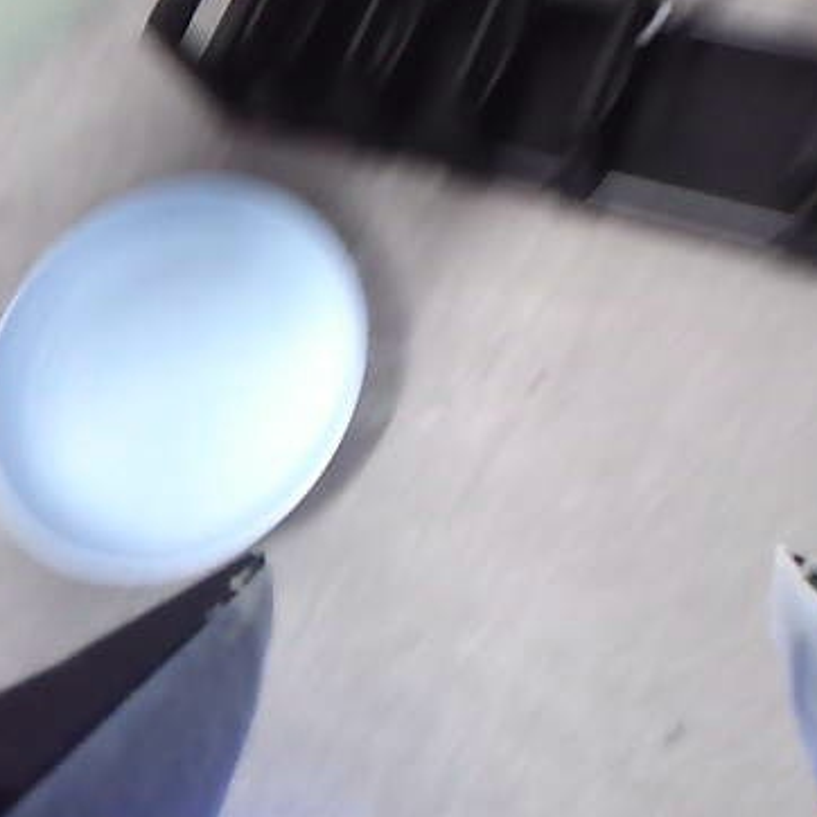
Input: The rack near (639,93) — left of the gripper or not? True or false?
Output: False.
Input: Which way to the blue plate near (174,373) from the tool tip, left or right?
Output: Left.
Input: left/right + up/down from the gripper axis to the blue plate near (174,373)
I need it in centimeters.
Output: 18.4 centimeters left / 10.9 centimeters down.
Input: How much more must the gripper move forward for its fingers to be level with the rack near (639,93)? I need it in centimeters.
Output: 41.1 centimeters.
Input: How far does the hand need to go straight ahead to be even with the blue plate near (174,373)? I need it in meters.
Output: 0.374 meters.
